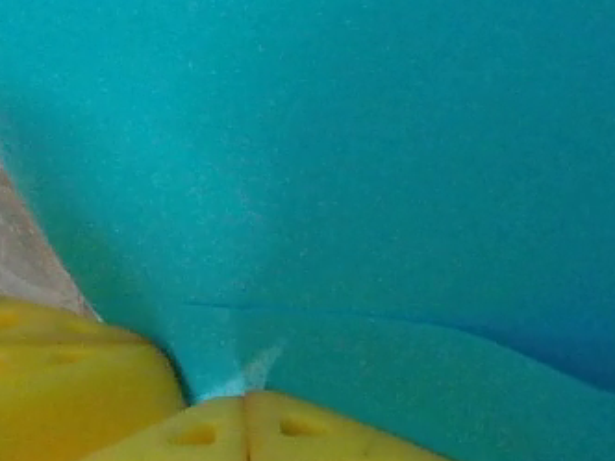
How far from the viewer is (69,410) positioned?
0.291ft

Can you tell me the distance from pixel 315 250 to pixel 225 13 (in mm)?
25

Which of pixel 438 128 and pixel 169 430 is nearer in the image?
pixel 438 128

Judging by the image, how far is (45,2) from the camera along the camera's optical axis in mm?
78

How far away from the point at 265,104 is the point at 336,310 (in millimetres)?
23

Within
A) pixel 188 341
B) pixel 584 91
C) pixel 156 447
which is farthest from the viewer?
pixel 188 341

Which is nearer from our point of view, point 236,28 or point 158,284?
point 236,28

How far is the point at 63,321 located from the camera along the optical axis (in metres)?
0.110

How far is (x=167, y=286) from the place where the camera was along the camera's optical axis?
0.314ft

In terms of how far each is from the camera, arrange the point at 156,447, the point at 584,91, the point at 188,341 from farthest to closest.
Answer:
the point at 188,341 → the point at 156,447 → the point at 584,91

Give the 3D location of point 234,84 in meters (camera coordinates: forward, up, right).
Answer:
(0.067, 0.014, -0.007)

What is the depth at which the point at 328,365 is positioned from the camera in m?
0.083

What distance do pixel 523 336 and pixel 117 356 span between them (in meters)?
0.055

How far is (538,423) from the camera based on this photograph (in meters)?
0.068

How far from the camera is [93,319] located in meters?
0.111

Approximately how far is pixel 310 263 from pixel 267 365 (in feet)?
0.067

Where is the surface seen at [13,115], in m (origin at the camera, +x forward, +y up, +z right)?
(0.098, 0.016, -0.041)

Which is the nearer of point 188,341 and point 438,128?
point 438,128

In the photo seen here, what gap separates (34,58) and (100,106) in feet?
0.041

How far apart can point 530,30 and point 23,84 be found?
0.222 feet

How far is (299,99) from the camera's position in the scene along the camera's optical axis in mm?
64

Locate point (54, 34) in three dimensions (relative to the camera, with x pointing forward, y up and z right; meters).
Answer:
(0.080, 0.023, -0.029)

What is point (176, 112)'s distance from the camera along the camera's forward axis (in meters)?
0.075
